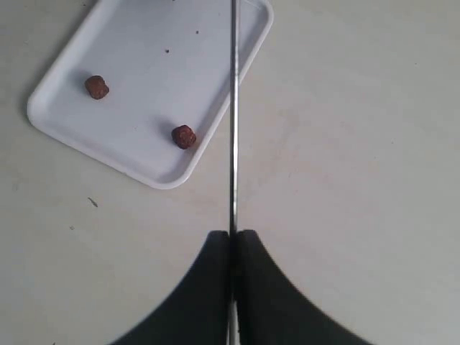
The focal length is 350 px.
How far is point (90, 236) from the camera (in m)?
0.36
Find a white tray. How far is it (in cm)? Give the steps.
Position in the image: (162, 90)
Edges: (76, 34), (224, 112)
Size in the image = sqrt((224 - 76)^2 + (112 - 34)^2) = 167 px
Real size: about 19.4 cm
Depth = focal length * real size / size in the image = 350 * 19.4 / 167 = 40.7 cm
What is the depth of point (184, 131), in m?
0.37
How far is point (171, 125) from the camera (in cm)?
39.4
